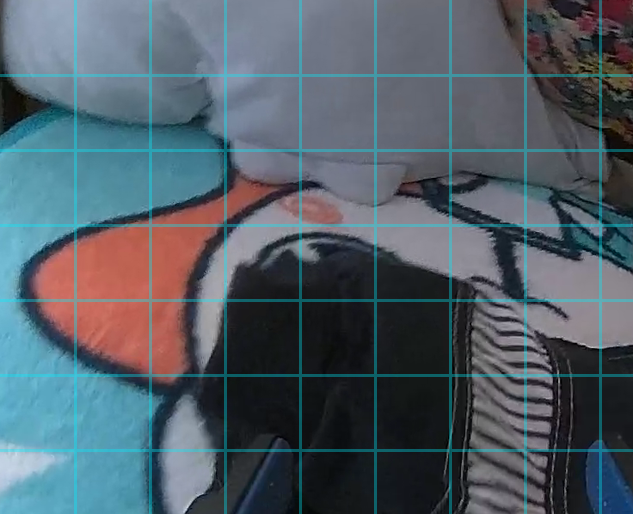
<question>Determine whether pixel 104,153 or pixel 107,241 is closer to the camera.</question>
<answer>pixel 107,241</answer>
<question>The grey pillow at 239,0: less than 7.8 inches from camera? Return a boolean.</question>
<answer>False</answer>
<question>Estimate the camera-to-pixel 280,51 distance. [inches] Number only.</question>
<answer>10.7</answer>
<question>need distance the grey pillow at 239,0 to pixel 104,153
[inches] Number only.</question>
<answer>4.8</answer>
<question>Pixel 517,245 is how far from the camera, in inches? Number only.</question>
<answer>11.6</answer>
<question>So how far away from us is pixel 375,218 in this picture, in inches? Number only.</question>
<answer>11.7</answer>
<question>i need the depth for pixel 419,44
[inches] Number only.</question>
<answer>10.7</answer>
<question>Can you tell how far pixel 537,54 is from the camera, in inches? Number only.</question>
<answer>11.7</answer>
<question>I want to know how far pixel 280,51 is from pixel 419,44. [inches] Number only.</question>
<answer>3.0</answer>
